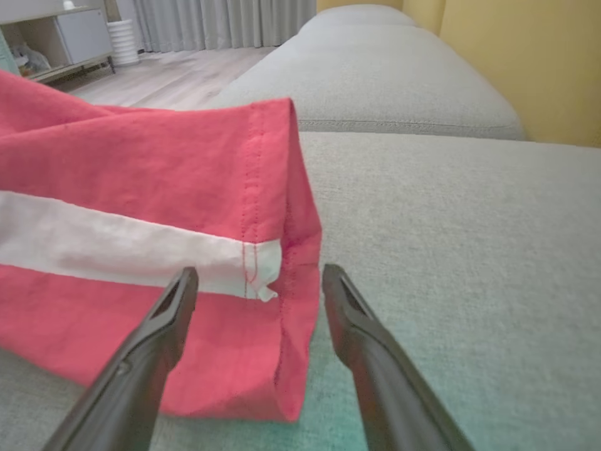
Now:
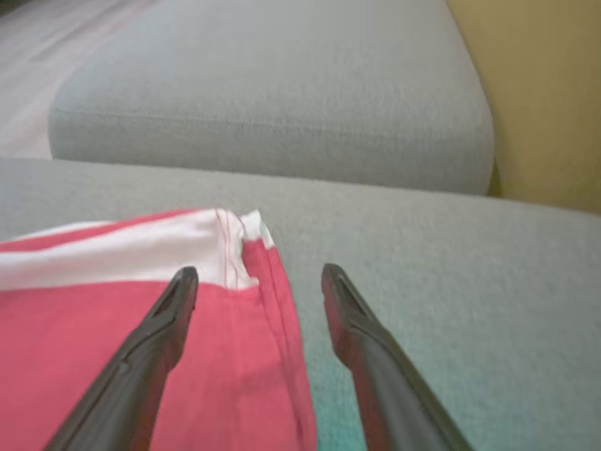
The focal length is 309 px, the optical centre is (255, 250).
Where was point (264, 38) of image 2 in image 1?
[356, 76]
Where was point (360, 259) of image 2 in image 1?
[480, 144]
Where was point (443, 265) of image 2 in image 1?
[524, 147]
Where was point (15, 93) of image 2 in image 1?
hidden
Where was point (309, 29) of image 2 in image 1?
[385, 72]
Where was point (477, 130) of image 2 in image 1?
[514, 122]
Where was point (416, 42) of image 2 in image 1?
[459, 79]
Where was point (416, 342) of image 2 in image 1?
[524, 163]
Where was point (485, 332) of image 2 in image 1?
[556, 161]
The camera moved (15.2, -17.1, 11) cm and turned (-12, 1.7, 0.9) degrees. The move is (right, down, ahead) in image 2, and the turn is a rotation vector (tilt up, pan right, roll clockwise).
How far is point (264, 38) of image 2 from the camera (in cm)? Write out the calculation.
Same point in image 1: (356, 76)
Lens distortion: small
With the camera's turn undone = (356, 76) rotated by (12, -1.7, -0.9) degrees = (358, -22)
Parallax in x = 358 - 264 = 94 px
Pixels from centre = 358 - 255 = 103 px
Depth = (focal length × move right - pixels from centre × move ahead) / parallax = (309 × 15.2 - 103 × 11) / 94 = (4696.8 - 1133) / 94 = 3563.8 / 94 = 37.9 cm
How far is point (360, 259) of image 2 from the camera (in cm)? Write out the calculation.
Same point in image 1: (480, 144)
Lens distortion: small
With the camera's turn undone = (480, 144) rotated by (12, -1.7, -0.9) degrees = (486, 64)
Parallax in y = 64 - 259 = -195 px
Pixels from centre = 64 - 250 = -186 px
Depth = (focal length × move down - pixels from centre × move ahead) / parallax = (309 × (-17.1) - (-186) × 11) / (-195) = (-5283.9 - (-2046)) / (-195) = -3237.9 / (-195) = 16.6 cm
